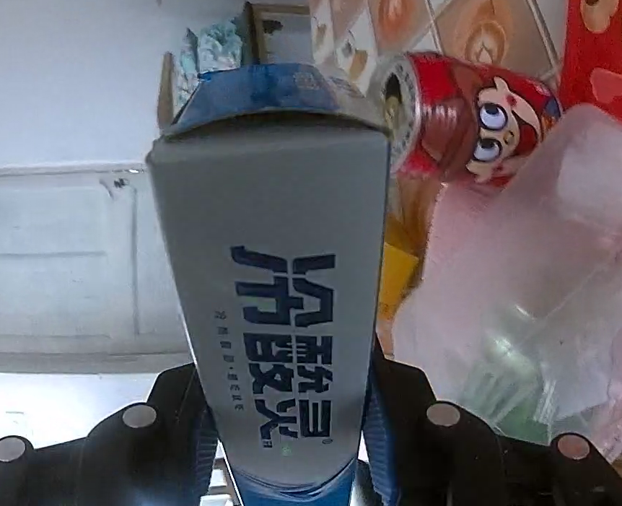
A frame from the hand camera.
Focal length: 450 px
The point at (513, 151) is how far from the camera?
0.19 metres
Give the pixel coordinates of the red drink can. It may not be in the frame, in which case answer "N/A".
(465, 124)
